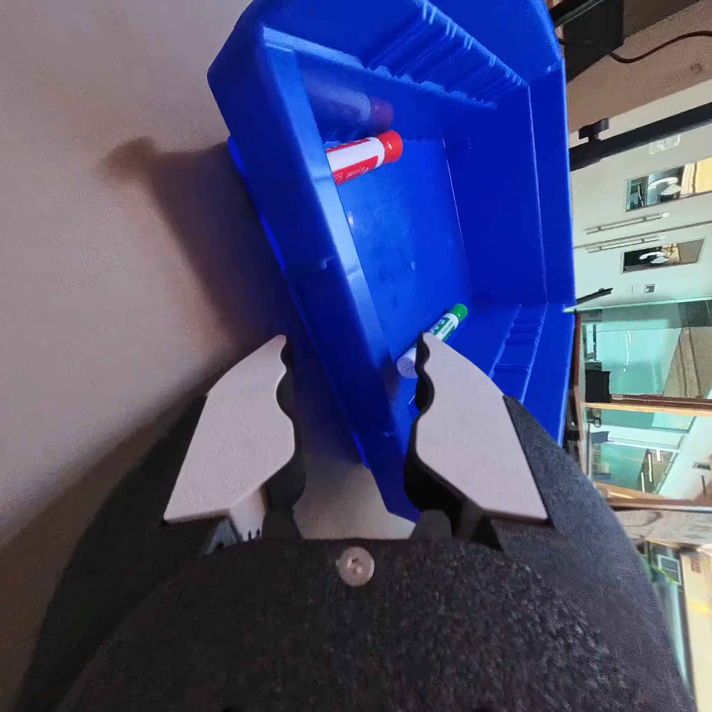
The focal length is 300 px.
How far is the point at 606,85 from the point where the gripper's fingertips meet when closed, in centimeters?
506.0

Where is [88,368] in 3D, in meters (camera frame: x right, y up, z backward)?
(-0.080, -0.004, -0.090)

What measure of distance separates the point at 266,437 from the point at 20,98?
11.2 cm

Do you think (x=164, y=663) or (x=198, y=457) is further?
(x=198, y=457)

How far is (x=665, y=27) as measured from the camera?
3185mm

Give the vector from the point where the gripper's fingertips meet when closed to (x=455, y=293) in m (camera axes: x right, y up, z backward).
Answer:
(0.106, 0.058, -0.172)

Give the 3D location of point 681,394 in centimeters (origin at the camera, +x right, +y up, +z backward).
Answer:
(502.9, -59.3, -461.7)

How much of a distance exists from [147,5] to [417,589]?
18.6 centimetres

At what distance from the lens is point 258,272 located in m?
0.136

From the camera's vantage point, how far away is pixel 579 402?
8.985ft

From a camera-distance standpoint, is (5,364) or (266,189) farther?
(266,189)

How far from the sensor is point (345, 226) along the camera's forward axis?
0.344 ft

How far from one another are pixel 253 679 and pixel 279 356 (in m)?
0.084

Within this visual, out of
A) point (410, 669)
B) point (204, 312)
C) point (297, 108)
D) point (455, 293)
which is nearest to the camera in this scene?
point (410, 669)

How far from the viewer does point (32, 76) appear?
82 mm

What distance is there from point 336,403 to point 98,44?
0.165 meters

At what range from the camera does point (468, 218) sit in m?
0.318

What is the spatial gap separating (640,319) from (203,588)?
6687mm

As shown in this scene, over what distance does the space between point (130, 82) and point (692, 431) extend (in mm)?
7221

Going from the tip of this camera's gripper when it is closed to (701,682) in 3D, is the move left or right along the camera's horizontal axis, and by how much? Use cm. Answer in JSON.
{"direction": "right", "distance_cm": 445.7}

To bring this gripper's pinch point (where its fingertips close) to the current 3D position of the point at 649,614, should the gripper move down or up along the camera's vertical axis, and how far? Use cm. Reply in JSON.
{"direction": "down", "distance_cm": 4.9}

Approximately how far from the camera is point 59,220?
0.085 meters

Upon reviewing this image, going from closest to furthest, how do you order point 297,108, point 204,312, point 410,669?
1. point 410,669
2. point 297,108
3. point 204,312

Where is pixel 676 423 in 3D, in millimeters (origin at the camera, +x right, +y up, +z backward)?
(5086, -1075, -4745)

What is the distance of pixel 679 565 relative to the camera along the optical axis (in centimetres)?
461.2

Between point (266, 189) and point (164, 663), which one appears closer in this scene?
point (164, 663)

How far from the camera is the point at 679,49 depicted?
9.750 feet
